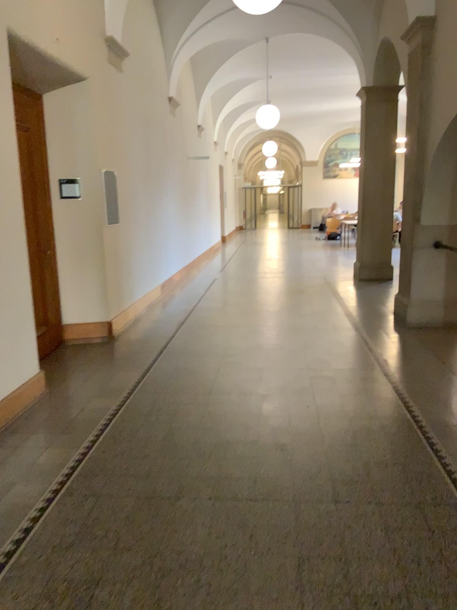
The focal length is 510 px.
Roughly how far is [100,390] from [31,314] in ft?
2.79

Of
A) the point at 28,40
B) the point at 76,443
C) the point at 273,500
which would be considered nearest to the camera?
the point at 273,500

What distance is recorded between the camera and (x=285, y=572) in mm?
2029

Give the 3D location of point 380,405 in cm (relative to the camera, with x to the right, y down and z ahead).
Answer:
(111, 77, 367)

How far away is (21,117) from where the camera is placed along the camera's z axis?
4.70 meters

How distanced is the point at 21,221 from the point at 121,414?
1.55 metres

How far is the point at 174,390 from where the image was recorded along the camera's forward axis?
158 inches

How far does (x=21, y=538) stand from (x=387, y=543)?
1633 mm

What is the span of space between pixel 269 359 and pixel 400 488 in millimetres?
2091

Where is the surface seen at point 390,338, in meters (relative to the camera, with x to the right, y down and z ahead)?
(1.60, 0.39, 4.98)

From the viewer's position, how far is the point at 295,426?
3.36 m

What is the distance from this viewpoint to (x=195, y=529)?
7.65 feet

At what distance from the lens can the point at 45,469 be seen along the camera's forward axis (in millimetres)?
2906

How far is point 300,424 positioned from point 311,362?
3.99ft

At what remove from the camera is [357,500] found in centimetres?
254

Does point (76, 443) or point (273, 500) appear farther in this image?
point (76, 443)

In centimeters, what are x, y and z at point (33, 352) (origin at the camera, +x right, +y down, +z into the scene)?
(-141, 39, 367)

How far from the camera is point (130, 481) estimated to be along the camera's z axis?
275 centimetres

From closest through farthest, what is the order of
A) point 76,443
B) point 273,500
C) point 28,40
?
1. point 273,500
2. point 76,443
3. point 28,40

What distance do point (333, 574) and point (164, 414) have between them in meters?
1.82

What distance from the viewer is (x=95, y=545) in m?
2.23
